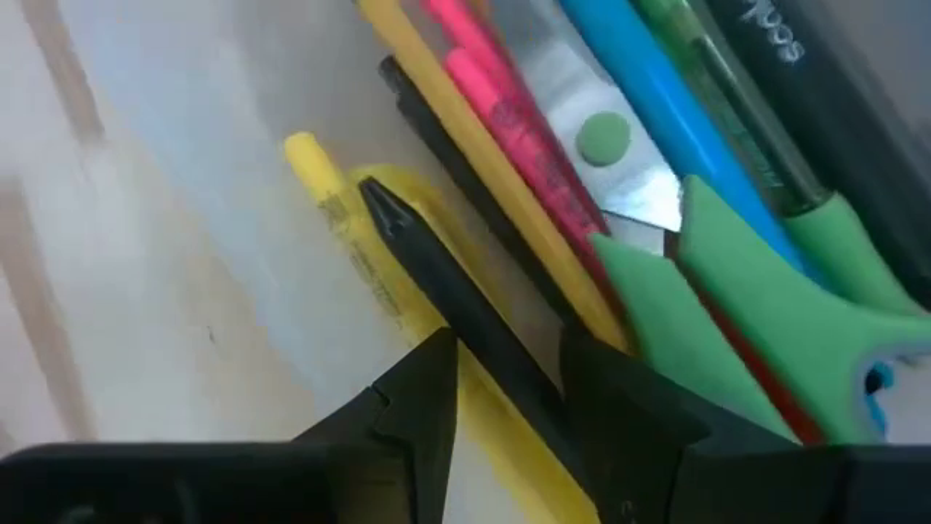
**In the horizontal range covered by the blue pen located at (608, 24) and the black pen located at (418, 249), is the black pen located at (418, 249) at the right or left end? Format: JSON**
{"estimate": "left"}

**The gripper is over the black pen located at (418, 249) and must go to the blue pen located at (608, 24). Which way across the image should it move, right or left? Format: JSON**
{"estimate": "right"}

